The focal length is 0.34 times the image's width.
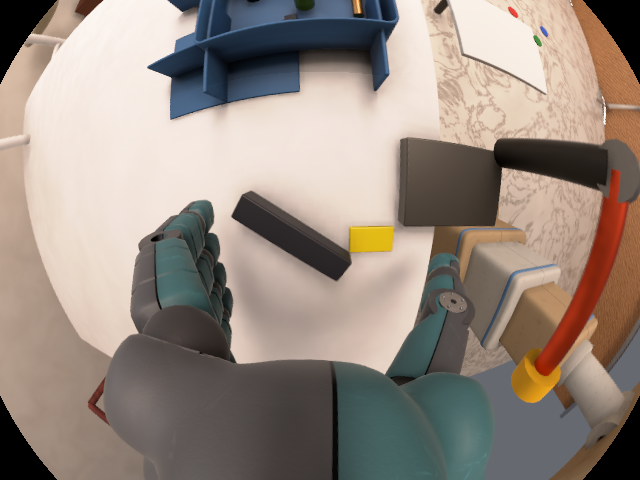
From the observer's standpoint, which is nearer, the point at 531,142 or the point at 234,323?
the point at 531,142

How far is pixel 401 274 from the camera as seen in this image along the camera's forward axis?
0.823ft

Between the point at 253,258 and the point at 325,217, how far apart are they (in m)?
0.100

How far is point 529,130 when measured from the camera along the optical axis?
75.1cm

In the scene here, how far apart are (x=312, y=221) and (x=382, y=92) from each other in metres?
0.158

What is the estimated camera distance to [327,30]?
0.400ft

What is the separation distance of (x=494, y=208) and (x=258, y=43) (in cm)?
30.7

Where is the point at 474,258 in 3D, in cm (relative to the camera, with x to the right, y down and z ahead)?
(47.1, 5.6, 53.4)

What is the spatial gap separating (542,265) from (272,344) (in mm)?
712

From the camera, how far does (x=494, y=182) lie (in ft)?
0.597

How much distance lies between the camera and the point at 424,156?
0.179 m

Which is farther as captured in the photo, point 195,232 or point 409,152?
point 409,152

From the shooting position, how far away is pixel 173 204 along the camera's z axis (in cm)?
22.6

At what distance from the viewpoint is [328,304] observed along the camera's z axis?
27.0 cm

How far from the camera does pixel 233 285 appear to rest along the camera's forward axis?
0.264 m

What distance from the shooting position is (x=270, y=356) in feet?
1.036

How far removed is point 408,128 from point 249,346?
1.236 ft

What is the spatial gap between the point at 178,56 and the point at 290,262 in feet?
0.876

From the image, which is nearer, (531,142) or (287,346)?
(531,142)

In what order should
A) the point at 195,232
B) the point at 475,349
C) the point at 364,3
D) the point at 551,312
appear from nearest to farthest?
the point at 195,232 → the point at 364,3 → the point at 551,312 → the point at 475,349

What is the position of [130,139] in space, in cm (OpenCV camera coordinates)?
(-26.3, -14.0, 19.1)

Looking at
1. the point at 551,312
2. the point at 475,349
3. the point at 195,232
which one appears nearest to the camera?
the point at 195,232

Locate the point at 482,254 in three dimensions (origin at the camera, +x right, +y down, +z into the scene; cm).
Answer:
(47.2, 4.2, 49.8)
